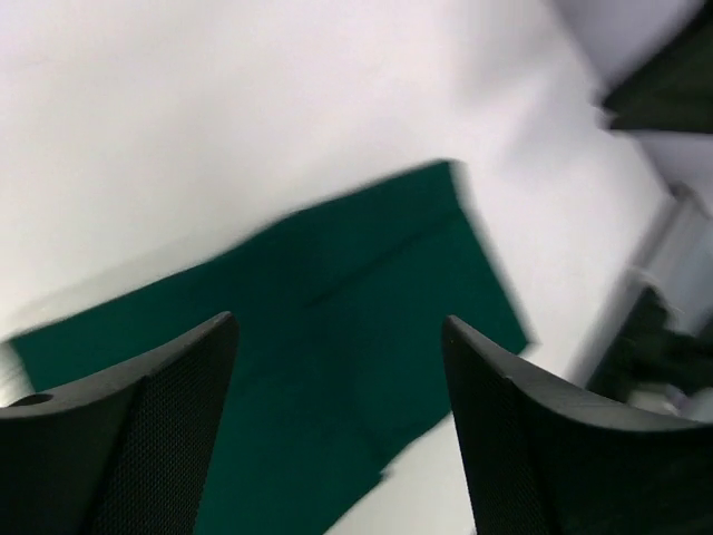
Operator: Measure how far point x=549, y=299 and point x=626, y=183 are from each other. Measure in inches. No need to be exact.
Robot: 9 in
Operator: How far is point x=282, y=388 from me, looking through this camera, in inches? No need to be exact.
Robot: 14 in
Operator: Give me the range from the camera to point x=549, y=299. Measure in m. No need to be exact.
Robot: 0.50 m
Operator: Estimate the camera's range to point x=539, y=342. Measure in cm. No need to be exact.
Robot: 49 cm
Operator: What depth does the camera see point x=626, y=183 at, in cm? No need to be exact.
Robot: 58 cm
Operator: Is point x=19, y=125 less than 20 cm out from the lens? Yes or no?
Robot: No
